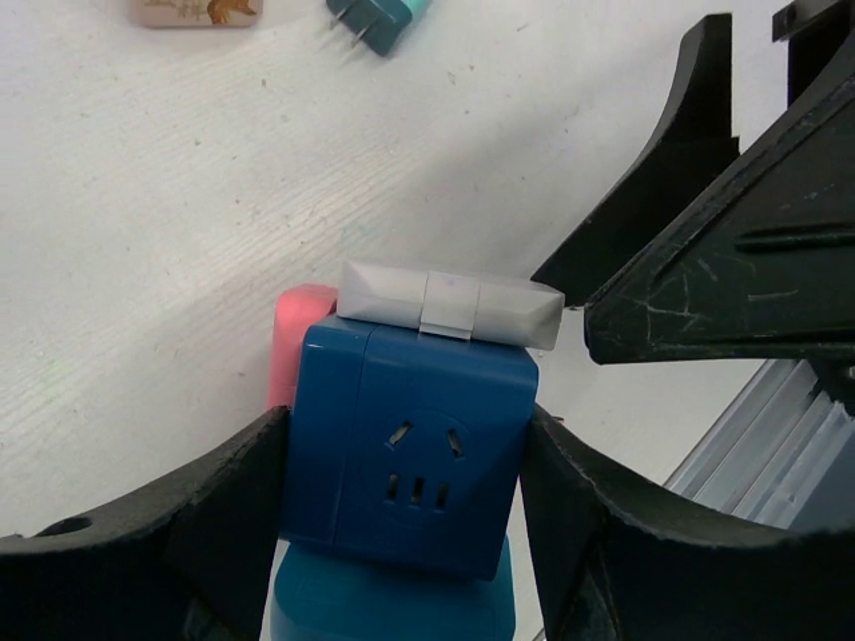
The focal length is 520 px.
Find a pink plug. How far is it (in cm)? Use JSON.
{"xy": [303, 306], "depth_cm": 15.1}
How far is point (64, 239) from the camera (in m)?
0.21
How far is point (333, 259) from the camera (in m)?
0.25
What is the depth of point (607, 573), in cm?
7.6
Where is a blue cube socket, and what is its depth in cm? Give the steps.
Location: (410, 419)
Edges: (290, 428), (518, 467)
Apparent span = √((518 - 290)² + (467 - 428)²) = 231 px
Actual span ≈ 5.7 cm
Depth = focal length × actual span / apparent span = 520 × 5.7 / 231 = 12.8 cm
